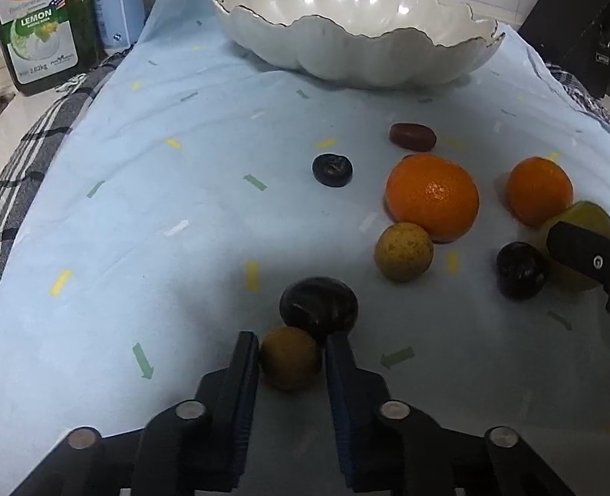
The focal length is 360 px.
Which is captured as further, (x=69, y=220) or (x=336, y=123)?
(x=336, y=123)

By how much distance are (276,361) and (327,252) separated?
0.219 feet

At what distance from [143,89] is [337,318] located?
26.4 cm

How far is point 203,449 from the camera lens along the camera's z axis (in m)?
0.069

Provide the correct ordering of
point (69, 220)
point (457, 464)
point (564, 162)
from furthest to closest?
point (564, 162) → point (69, 220) → point (457, 464)

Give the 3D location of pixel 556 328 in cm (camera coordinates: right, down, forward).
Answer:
(12.5, 4.0, 14.6)

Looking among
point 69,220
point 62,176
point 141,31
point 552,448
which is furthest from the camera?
point 141,31

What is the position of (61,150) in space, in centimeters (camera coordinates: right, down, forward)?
(-17.8, -7.2, 21.5)

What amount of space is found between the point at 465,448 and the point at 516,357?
91mm

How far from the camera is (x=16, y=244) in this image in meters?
0.157

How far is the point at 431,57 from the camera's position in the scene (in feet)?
0.752

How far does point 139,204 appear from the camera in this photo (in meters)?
0.182

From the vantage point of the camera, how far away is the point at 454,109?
10.83 inches

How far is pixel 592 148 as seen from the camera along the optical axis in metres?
0.269

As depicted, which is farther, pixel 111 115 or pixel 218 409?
pixel 111 115

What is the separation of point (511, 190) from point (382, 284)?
4.27 inches

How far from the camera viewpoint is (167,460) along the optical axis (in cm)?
5.9

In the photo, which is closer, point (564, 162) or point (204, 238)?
point (204, 238)

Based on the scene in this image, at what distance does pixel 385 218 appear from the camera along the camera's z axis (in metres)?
0.187

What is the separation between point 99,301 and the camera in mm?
143

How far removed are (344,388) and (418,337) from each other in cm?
6.6

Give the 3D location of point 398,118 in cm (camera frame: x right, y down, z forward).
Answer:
(7.1, -9.8, 25.5)

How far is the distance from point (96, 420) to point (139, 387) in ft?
0.076
